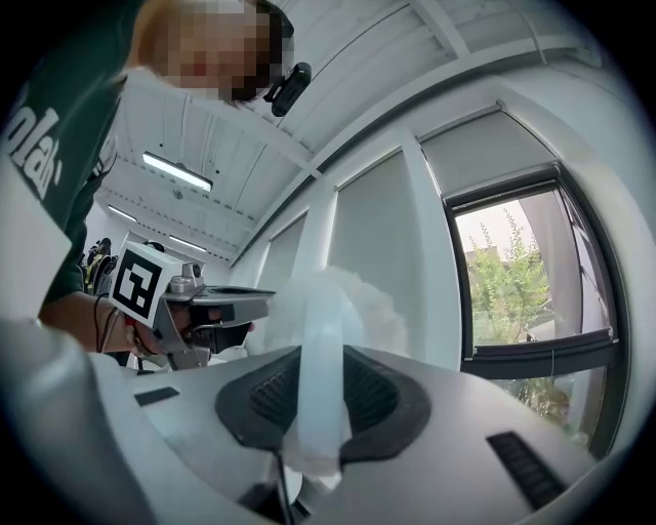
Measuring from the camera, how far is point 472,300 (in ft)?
1.64

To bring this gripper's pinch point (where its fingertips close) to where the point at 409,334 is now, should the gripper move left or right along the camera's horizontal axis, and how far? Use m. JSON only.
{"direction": "right", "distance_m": 0.344}

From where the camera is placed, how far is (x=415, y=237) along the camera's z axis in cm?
71.3

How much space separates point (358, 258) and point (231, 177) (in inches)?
82.50

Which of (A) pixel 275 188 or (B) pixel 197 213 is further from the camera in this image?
(B) pixel 197 213

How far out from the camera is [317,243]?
1185mm

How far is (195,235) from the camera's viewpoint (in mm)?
3076

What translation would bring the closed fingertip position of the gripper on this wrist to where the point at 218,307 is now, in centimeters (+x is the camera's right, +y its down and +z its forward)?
(-10.9, -1.0, 3.4)

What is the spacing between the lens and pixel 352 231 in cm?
110.3

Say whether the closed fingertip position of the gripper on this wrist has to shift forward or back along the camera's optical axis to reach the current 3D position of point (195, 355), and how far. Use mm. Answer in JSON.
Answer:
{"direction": "forward", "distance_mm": 33}

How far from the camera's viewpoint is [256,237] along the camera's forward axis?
2.90 m

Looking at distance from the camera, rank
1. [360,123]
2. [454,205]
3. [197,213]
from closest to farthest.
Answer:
[454,205]
[360,123]
[197,213]

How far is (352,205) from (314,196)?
1.610 ft

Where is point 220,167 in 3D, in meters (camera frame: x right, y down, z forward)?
(-1.426, -1.299, 1.604)

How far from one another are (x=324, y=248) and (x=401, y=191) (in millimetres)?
691

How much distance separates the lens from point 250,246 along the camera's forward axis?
126.97 inches

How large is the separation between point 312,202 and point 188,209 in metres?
2.84

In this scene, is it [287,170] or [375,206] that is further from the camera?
[287,170]

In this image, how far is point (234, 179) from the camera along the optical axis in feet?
5.94

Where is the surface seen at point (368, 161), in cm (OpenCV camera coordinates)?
(33.4, -88.7, 115.2)

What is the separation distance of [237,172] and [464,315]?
8.409 feet

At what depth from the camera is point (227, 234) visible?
312.6 centimetres

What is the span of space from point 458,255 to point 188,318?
0.90m

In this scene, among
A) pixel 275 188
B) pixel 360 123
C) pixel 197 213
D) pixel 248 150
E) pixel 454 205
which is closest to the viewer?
pixel 454 205

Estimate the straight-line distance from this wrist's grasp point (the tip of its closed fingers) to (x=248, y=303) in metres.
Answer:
0.10

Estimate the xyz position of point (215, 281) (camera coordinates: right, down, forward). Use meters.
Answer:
(-3.216, 0.439, 3.839)
